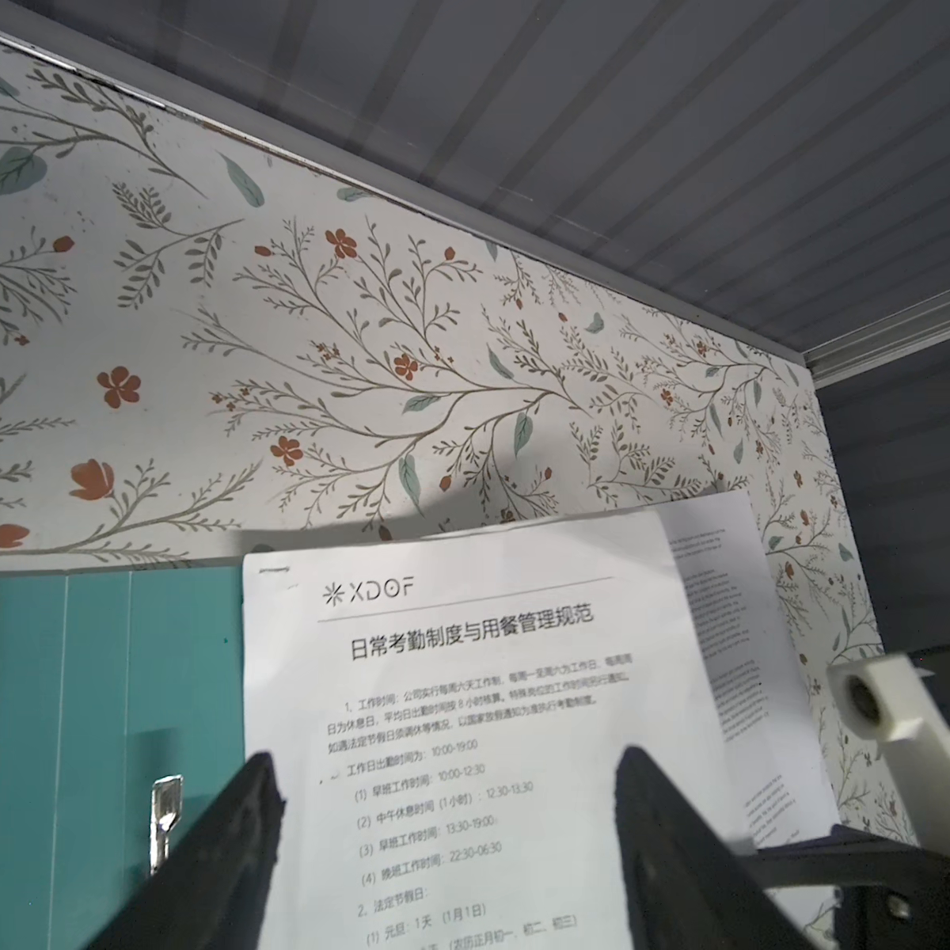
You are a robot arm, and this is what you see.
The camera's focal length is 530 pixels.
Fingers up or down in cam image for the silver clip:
Down
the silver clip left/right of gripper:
Left
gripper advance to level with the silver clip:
6.8 cm
